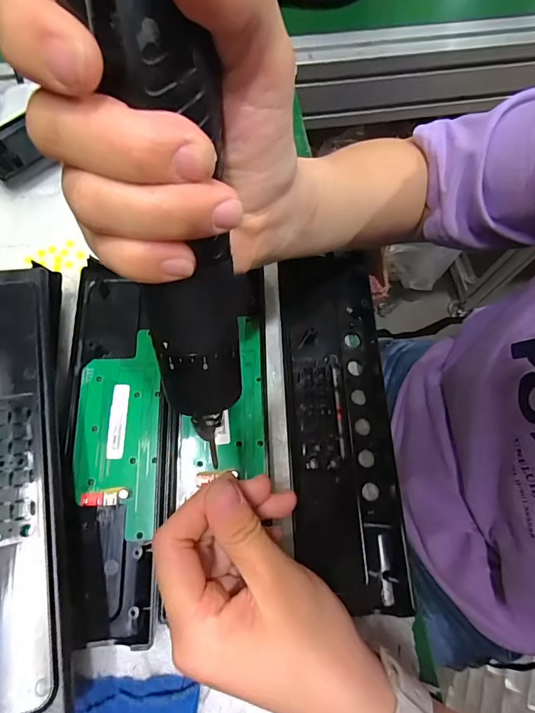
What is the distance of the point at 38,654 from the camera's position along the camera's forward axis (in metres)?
0.192

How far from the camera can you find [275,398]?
298mm

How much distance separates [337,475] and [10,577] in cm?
19.1

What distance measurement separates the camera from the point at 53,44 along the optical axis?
0.096m

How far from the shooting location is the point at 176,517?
0.615ft

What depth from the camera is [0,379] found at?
0.236m

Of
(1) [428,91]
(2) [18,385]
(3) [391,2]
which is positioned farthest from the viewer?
(3) [391,2]

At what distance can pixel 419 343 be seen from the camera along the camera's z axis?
1.783ft

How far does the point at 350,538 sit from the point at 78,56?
0.269m

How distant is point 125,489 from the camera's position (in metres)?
0.264

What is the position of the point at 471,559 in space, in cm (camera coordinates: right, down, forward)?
(17.1, 17.0, 35.1)

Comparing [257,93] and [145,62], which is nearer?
[145,62]

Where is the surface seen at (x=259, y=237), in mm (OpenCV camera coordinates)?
(-3, -49, 172)

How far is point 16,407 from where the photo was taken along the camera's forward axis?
0.769 feet

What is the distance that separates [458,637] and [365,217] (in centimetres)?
41.9

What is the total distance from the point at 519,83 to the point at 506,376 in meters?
0.403

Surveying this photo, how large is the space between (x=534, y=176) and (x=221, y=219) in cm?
22.1

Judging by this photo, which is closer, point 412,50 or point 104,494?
point 104,494

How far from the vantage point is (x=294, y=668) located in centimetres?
16.5

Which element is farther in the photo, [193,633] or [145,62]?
[193,633]

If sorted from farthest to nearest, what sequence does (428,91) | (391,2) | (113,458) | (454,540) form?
(391,2)
(428,91)
(454,540)
(113,458)

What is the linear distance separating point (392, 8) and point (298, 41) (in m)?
1.065

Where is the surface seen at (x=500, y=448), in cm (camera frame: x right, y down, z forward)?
(16.0, 6.3, 28.8)
